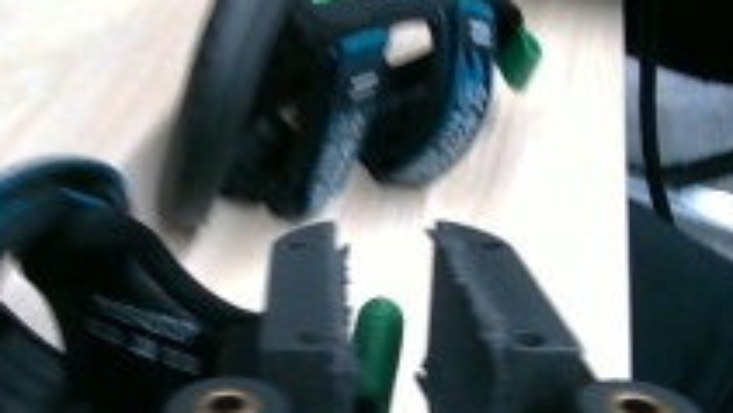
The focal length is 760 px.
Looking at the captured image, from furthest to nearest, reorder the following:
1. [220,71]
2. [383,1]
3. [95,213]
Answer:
[383,1] > [220,71] > [95,213]

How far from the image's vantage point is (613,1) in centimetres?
46.1

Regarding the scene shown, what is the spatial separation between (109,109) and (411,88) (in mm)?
114

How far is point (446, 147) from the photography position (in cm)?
26.5

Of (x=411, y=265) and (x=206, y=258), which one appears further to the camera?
(x=411, y=265)

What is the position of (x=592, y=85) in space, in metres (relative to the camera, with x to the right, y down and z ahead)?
(0.110, -0.060, 0.381)

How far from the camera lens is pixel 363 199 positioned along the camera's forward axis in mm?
279

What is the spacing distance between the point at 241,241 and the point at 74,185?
0.110 meters

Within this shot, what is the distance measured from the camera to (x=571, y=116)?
13.98 inches

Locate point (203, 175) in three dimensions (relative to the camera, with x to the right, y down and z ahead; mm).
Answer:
(-45, -9, 207)

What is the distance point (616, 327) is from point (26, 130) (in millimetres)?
218

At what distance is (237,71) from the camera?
20.0cm

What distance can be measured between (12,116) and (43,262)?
0.508ft

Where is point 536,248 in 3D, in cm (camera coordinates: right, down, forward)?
(6.2, 1.6, 28.2)

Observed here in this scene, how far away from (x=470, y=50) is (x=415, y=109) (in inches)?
1.05

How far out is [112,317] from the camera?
13.8 cm

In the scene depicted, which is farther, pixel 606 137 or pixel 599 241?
pixel 606 137

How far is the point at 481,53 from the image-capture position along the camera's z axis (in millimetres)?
260

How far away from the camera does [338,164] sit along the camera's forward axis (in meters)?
0.245

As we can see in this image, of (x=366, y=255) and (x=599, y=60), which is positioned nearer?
(x=366, y=255)

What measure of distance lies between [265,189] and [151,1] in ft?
0.462

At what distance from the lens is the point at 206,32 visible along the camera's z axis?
20.3 cm

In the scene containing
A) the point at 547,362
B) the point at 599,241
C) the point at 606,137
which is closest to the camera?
the point at 547,362
